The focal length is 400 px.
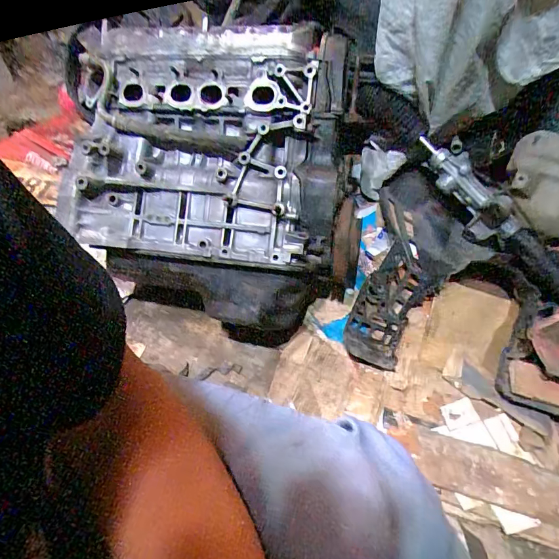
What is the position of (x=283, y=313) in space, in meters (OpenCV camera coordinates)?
(0.008, 0.066, 0.769)

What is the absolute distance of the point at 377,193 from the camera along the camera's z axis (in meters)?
0.981

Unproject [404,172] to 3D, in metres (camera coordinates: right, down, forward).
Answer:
(0.283, -0.241, 0.902)

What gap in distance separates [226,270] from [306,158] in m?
0.244

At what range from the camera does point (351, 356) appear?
2.740ft

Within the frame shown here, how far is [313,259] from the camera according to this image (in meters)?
0.736

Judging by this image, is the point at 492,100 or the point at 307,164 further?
the point at 492,100

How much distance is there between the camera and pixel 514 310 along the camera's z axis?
33.13 inches

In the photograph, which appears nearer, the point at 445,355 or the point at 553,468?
the point at 553,468

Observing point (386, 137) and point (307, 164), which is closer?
point (307, 164)

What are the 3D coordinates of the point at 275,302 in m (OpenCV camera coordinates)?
(-0.008, 0.044, 0.746)

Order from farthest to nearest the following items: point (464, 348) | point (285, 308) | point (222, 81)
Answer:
point (464, 348) > point (285, 308) > point (222, 81)

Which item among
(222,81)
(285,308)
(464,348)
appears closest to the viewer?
(222,81)

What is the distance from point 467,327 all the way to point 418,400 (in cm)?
19.9

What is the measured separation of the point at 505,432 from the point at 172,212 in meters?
0.726

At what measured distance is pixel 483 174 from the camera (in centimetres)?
81.3

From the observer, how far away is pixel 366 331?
86.8 cm

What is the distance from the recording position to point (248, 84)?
2.188 ft

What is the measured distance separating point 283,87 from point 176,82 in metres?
0.190

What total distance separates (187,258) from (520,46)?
24.83 inches

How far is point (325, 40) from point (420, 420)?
67.5 centimetres

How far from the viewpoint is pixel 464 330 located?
0.847 m

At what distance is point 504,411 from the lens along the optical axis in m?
0.750
